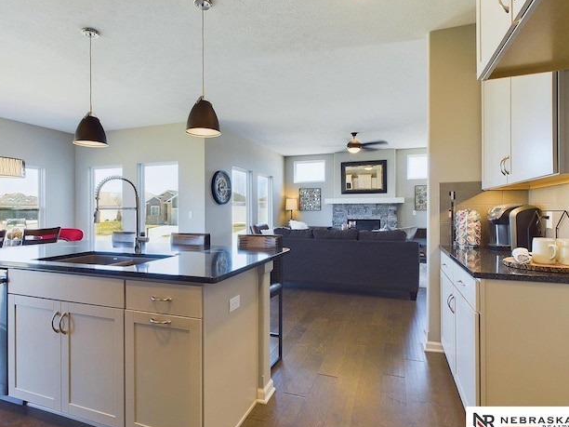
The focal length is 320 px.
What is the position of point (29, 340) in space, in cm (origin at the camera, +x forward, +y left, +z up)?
(187, 148, -73)

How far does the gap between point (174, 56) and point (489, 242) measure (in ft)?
10.8

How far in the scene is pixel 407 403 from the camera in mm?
2048

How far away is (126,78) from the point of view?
368 cm

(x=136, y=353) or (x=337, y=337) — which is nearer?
(x=136, y=353)

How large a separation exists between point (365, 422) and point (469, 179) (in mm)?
2043

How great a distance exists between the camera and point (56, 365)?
180 cm

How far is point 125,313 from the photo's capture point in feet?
5.33

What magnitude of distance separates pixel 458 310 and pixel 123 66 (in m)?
3.74

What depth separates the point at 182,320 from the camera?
153cm

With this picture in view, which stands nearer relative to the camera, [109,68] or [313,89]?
[109,68]

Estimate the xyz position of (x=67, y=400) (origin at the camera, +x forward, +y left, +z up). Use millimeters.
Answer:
(1781, 1198, -1031)

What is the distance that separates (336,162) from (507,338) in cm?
748

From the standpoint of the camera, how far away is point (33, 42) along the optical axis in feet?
9.38

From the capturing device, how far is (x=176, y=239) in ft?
10.6

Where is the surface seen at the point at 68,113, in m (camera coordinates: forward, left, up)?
(4.89, 3.28, 1.52)

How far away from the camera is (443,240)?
283 centimetres

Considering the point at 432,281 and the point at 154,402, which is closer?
the point at 154,402

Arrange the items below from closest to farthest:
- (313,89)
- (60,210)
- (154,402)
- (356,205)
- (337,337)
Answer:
(154,402), (337,337), (313,89), (60,210), (356,205)

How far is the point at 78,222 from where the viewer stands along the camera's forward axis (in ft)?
20.6

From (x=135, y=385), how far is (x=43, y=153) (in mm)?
5725

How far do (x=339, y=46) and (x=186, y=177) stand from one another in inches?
141

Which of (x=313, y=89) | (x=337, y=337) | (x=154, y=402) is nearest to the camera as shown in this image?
(x=154, y=402)
